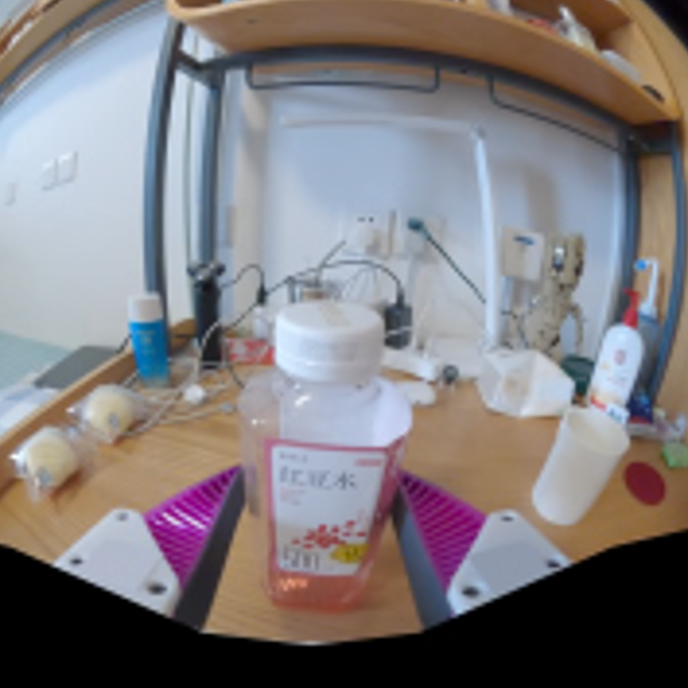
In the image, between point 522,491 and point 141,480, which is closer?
point 141,480

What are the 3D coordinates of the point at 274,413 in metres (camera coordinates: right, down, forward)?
(-0.024, 0.025, 0.116)

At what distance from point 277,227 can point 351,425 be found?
21.02 inches

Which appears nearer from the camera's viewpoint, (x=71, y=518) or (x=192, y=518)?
(x=192, y=518)

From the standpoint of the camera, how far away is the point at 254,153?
53.5cm

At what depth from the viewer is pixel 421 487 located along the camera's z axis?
136mm

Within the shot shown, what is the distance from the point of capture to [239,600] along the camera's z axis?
0.169 m

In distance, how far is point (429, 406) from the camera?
0.424m

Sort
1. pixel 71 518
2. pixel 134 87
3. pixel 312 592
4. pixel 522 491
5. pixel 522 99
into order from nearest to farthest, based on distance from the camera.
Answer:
pixel 312 592
pixel 71 518
pixel 522 491
pixel 522 99
pixel 134 87

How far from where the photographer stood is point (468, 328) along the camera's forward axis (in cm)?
60.1

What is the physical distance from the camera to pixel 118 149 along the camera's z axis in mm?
547

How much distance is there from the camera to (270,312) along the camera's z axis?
0.562m

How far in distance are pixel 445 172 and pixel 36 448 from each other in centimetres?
67.7

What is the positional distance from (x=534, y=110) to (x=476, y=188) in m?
0.227

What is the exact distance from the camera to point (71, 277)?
66.5 centimetres

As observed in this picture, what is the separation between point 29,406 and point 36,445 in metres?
0.295

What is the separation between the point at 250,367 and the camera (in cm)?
48.5

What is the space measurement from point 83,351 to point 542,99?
3.576ft

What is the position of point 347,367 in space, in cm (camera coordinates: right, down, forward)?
(0.1, 0.8, 11.2)

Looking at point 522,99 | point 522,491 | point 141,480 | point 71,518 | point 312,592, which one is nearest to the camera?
point 312,592

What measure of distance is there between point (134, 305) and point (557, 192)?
72.0 centimetres

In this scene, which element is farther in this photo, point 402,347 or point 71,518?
point 402,347

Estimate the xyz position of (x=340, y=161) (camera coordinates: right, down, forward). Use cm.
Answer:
(-0.1, -31.4, 52.8)
